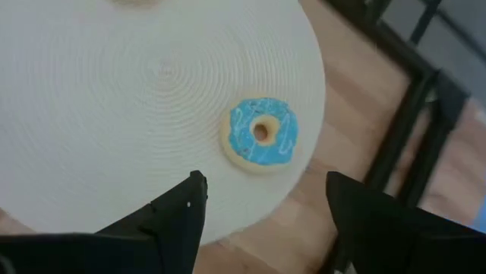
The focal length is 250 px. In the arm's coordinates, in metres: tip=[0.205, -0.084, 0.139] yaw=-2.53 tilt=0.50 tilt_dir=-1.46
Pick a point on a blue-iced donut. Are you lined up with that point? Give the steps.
Blue-iced donut: pixel (263, 154)
Where the gripper would land: (216, 166)
Gap right in the image: about 0.042 m
Gap up in the image: about 0.012 m
Image right, in the arm's axes = (cos(yaw), sin(yaw)) = (cos(-2.53), sin(-2.53)) = (-0.819, -0.574)
Image up, in the arm's axes = (-sin(yaw), cos(yaw)) = (0.574, -0.819)
Move = gap right * image right + gap up * image up = 0.042 * (-0.819, -0.574) + 0.012 * (0.574, -0.819) = (-0.028, -0.034) m
New position = tip + move = (0.205, -0.084) + (-0.028, -0.034) = (0.177, -0.118) m
Distance to move = sqrt((-0.028)^2 + (-0.034)^2) = 0.044 m
Lined up (within 0.02 m)? 0.044 >= 0.02, so no
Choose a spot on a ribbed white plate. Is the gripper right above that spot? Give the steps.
Ribbed white plate: pixel (125, 73)
Where the gripper would land: (216, 166)
Gap right in the image: about -0.092 m
Gap up in the image: about 0.093 m
Image right, in the arm's axes = (cos(yaw), sin(yaw)) = (cos(-2.53), sin(-2.53)) = (-0.819, -0.574)
Image up, in the arm's axes = (-sin(yaw), cos(yaw)) = (0.574, -0.819)
Move = gap right * image right + gap up * image up = -0.092 * (-0.819, -0.574) + 0.093 * (0.574, -0.819) = (0.129, -0.023) m
New position = tip + move = (0.205, -0.084) + (0.129, -0.023) = (0.334, -0.107) m
Distance to move = sqrt(0.129^2 + (-0.023)^2) = 0.131 m
Lined up (within 0.02 m)? 0.131 >= 0.02, so no
